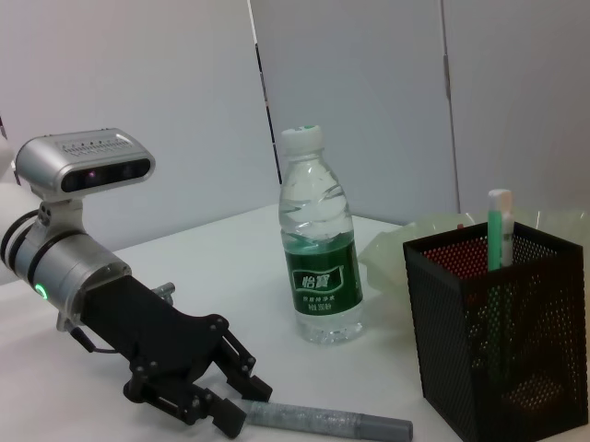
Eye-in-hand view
Estimate the camera's range to the surface at (125, 116).
[A] 44 cm
[B] 86 cm

B

Range to the surface at (404, 22)?
[A] 162 cm
[B] 103 cm
[C] 66 cm

C

how much further is the surface at (201, 289) than the surface at (568, 102) from the cam
[A] 8 cm
[B] 13 cm

B

Is the surface at (383, 415) nearer the camera than the surface at (34, 220) is?
[A] Yes
[B] No

A

